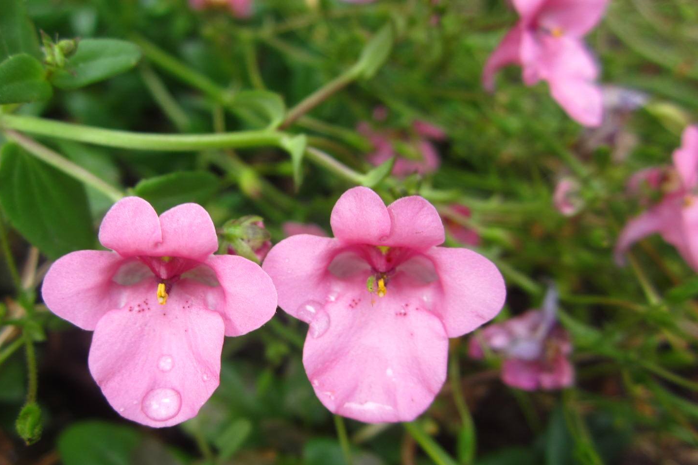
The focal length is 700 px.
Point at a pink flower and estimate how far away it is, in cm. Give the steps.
Location: (382, 303)
Endpoints: (377, 422), (380, 198)
Size in pixels = √((380 - 377)² + (422 - 198)²) = 224 px
True size ≈ 1.9 cm
Depth = focal length · true size / size in pixels = 700 · 1.9 / 224 = 5.9 cm
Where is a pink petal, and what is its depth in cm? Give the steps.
Location: (377, 356)
Endpoints: (304, 356), (445, 356)
Size in pixels = 445 - 304 = 141 px
True size ≈ 1.2 cm
Depth = focal length · true size / size in pixels = 700 · 1.2 / 141 = 6.0 cm
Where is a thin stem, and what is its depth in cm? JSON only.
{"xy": [4, 239], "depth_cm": 6.4}
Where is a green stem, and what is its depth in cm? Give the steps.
Location: (65, 165)
Endpoints: (4, 131), (122, 197)
Size in pixels = √((122 - 4)² + (197 - 131)²) = 135 px
True size ≈ 1.3 cm
Depth = focal length · true size / size in pixels = 700 · 1.3 / 135 = 6.7 cm
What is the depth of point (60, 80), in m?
0.064
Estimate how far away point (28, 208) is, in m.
0.065
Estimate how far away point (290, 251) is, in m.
0.057
